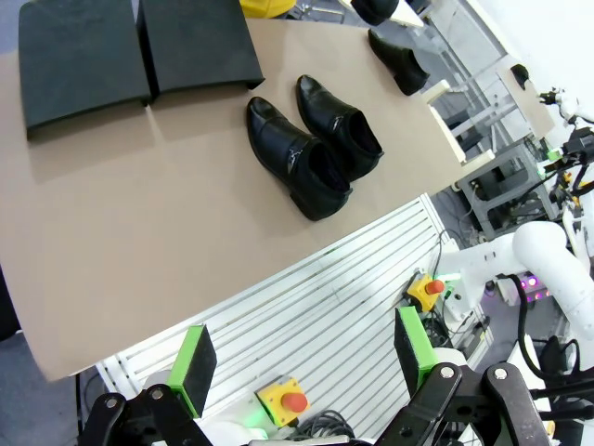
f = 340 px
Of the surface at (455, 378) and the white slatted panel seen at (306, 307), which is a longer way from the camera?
The white slatted panel seen at (306, 307) is the more distant one.
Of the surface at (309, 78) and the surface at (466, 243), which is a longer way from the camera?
The surface at (466, 243) is the more distant one.
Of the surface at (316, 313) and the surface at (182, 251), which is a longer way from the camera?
The surface at (316, 313) is the more distant one.
